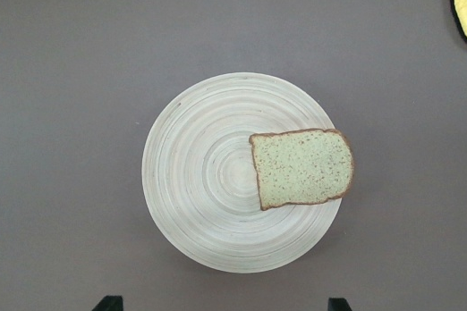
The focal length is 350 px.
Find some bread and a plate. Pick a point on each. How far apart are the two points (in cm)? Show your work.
Bread: at (304, 165), depth ≈ 50.2 cm
Plate: at (199, 173), depth ≈ 53.8 cm
Gap in the image plane ≈ 15.8 cm
Depth gap = 53.8 - 50.2 = 3.6 cm
Total distance = √(gap in the image plane² + depth gap²) = √(15.8² + 3.6²) = 16.2 cm
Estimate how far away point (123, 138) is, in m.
0.542
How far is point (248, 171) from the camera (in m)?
0.543
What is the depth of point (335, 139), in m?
0.485
